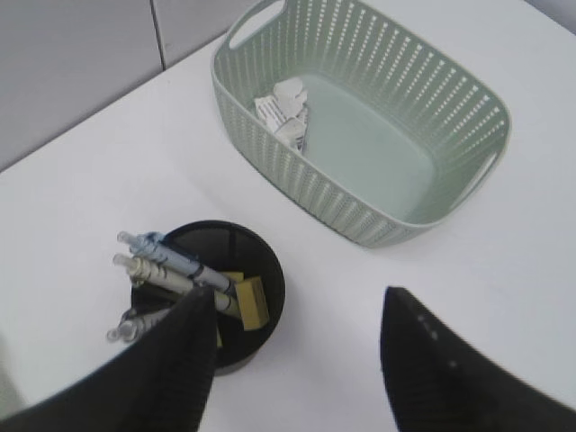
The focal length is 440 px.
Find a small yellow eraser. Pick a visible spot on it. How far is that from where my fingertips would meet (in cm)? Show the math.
Where the fingertips would meet: pixel (296, 316), depth ≈ 12.0 cm
Small yellow eraser: pixel (248, 290), depth ≈ 28.5 cm
Ahead = object depth − fingertip depth = 28.5 − 12.0 = 16.5 cm
Right of the fingertips ≈ -2.7 cm
Down from the fingertips ≈ 2.6 cm
Total distance = √(ahead² + right² + down²) = √(16.5² + (-2.7)² + 2.6²) = 16.9 cm
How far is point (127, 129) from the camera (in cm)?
38.3
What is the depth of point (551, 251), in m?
0.392
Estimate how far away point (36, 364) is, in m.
0.303
